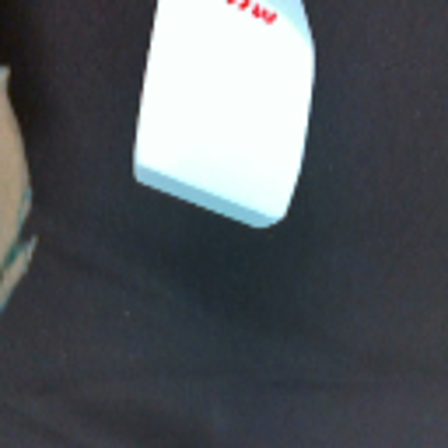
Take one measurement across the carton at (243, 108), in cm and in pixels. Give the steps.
Real size: about 5.1 cm
Opposite edges: (145, 93), (307, 118)
Size in the image = sqrt((307 - 145)^2 + (118 - 93)^2) = 164 px
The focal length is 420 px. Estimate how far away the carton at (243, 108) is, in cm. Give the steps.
Depth = focal length * real size / size in the image = 420 * 5.1 / 164 = 13.1 cm
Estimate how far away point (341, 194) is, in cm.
21.8
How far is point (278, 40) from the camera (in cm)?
13.4
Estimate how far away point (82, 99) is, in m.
0.19
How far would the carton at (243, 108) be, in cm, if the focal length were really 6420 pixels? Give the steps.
Depth = focal length * real size / size in the image = 6420 * 5.1 / 164 = 199.6 cm
